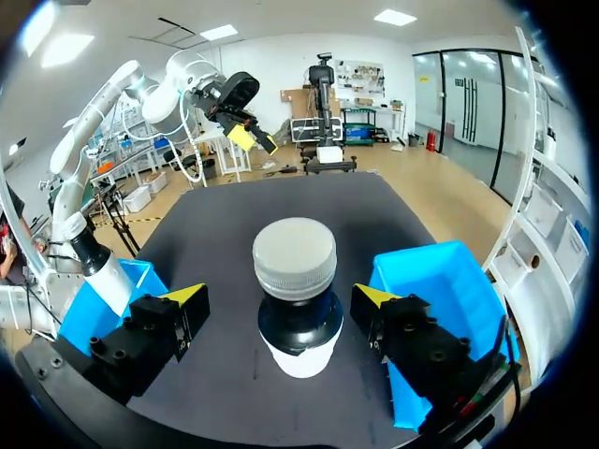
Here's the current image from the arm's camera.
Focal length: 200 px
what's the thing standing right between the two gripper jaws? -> It's a dark bottle with a white screw lid and a white label.
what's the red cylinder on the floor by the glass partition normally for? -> putting out fires
Along the viewing direction, how far away is the spot at [420, 202] (centimeters)? Tell me briefly. -> Looks like 174.3 centimeters.
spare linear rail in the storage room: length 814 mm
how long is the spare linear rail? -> 814 mm
How far back from the lens is the bottle at [297, 291] (centimeters)? Tell me briefly. -> Roughly 8.3 centimeters from the viewpoint.
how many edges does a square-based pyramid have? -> 8 edges
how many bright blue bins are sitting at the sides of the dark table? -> There are two blue bins.
